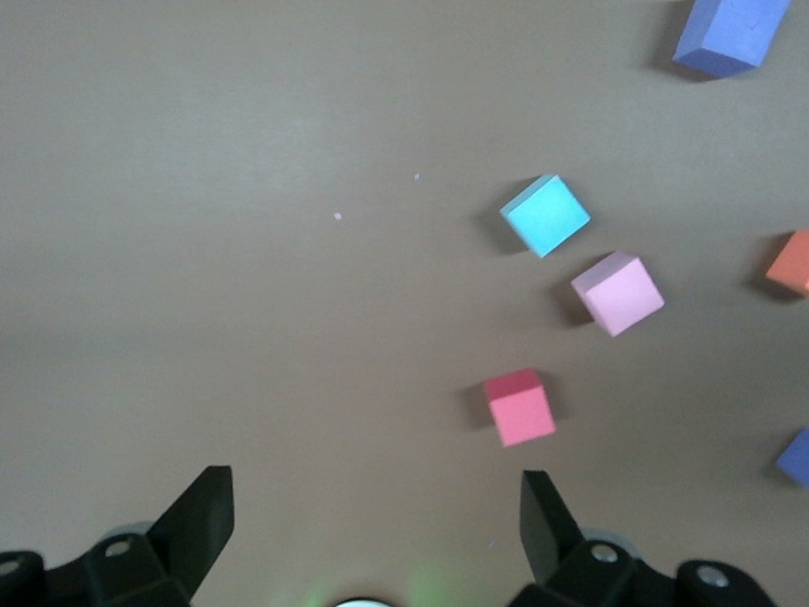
<question>how far between the blue block at column 728, row 34 and the pink block at column 518, row 401</question>
<answer>40.7 cm</answer>
<question>i need the depth for the blue block at column 728, row 34</question>
<answer>44.7 cm</answer>
<question>For a 13 cm opening, is the pink block at column 518, row 401 narrow enough? (yes/no)</question>
<answer>Yes</answer>
